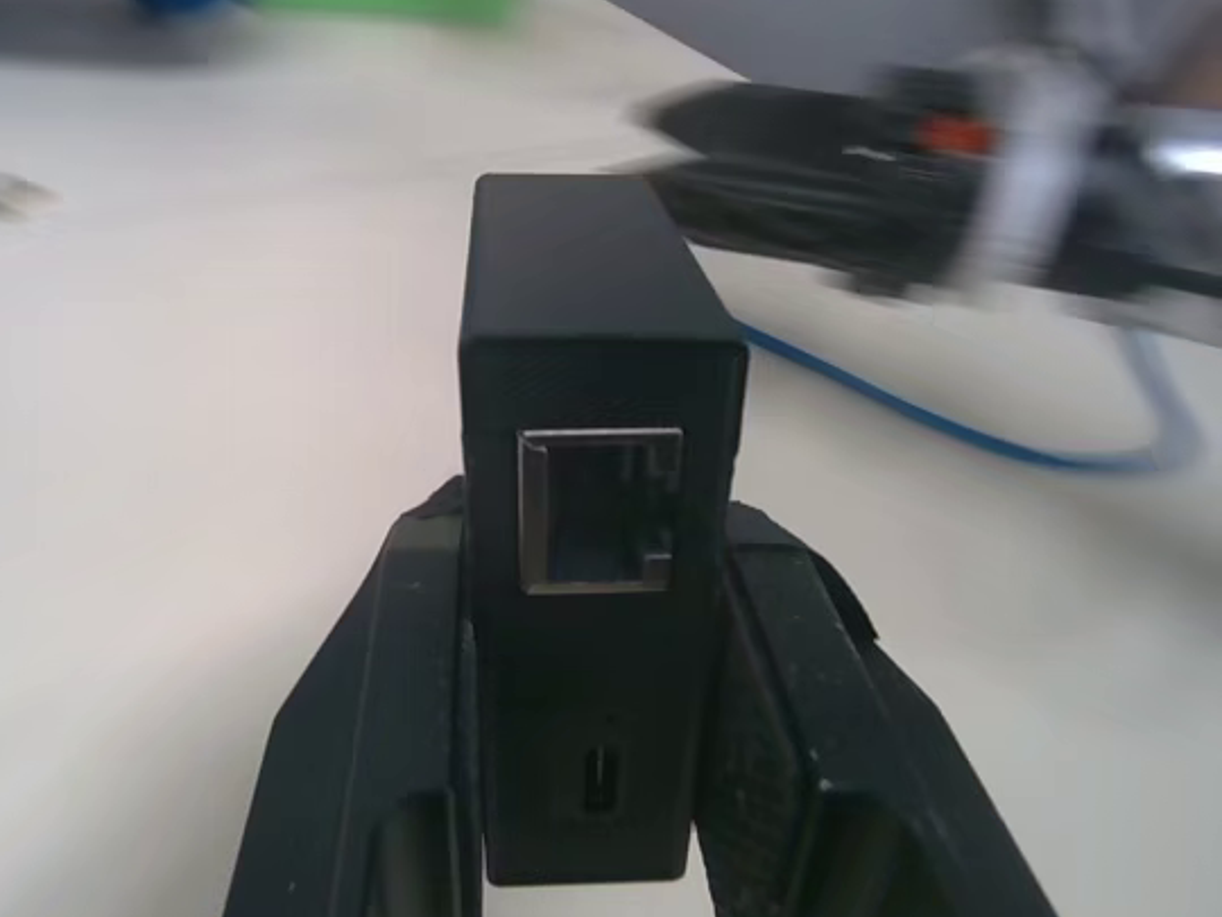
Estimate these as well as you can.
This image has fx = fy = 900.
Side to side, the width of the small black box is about 2.0 cm.
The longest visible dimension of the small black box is 7.2 cm.
